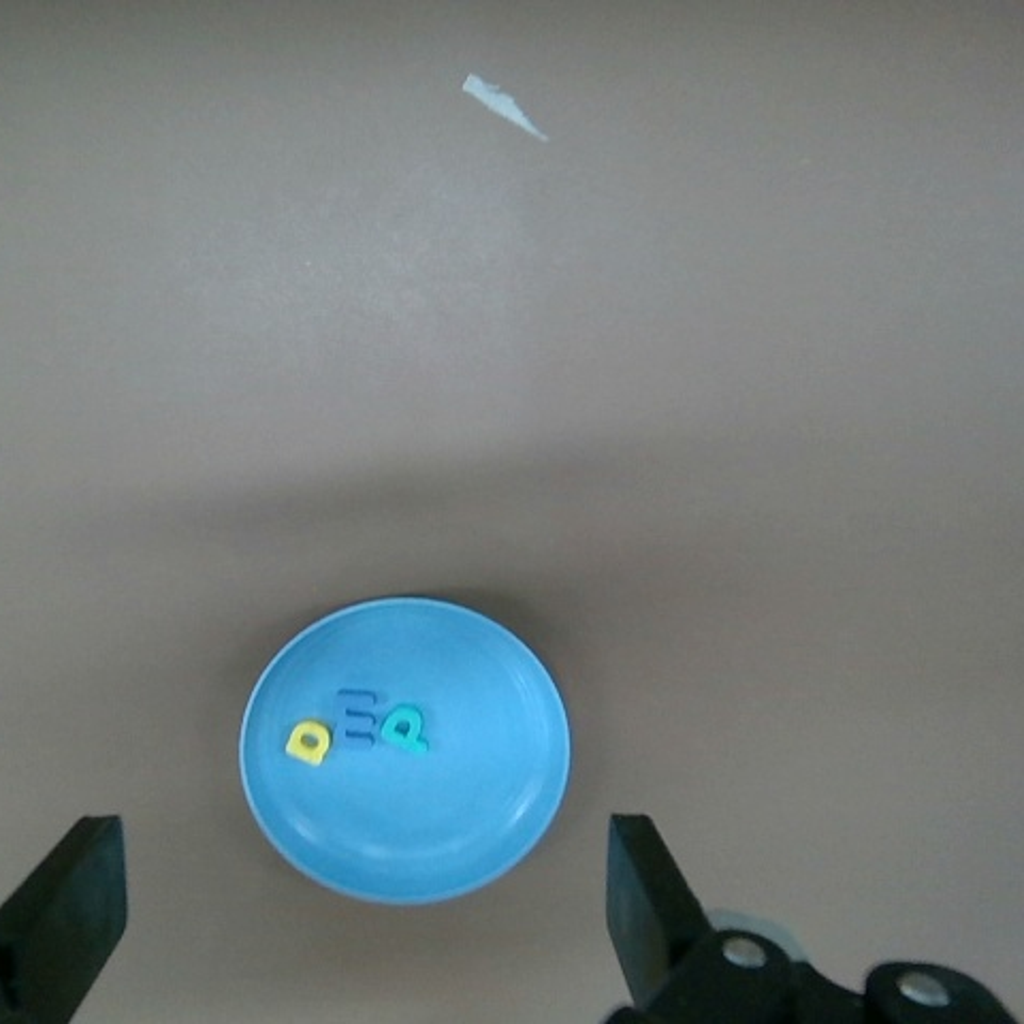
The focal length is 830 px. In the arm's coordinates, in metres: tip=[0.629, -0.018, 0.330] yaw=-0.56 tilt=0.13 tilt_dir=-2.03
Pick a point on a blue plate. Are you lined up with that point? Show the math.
Blue plate: pixel (406, 737)
Going straight down, the gripper lands at: (395, 504)
Offset right in the image: about 0.003 m
Offset up in the image: about -0.141 m
Image right, in the arm's axes = (cos(yaw), sin(yaw)) = (cos(-0.56), sin(-0.56)) = (0.847, -0.531)
Image up, in the arm's axes = (-sin(yaw), cos(yaw)) = (0.531, 0.847)
Move = offset right * image right + offset up * image up = 0.003 * (0.847, -0.531) + (-0.141) * (0.531, 0.847) = (-0.072, -0.121) m
Goal = tip + move = (0.629, -0.018) + (-0.072, -0.121) = (0.557, -0.139) m
Distance to move = sqrt((-0.072)^2 + (-0.121)^2) = 0.141 m
Lined up (within 0.02 m)? 0.141 >= 0.02, so no
